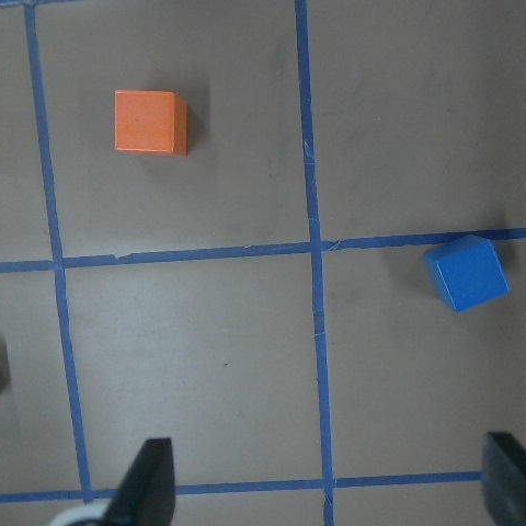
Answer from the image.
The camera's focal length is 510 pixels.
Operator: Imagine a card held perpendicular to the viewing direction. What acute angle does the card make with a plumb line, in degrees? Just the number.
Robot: 81
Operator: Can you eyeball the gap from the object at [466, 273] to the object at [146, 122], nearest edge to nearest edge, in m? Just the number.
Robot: 0.228
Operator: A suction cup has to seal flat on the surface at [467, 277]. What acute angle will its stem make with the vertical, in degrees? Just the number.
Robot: 2
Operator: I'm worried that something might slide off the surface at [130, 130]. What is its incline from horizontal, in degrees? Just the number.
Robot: 3
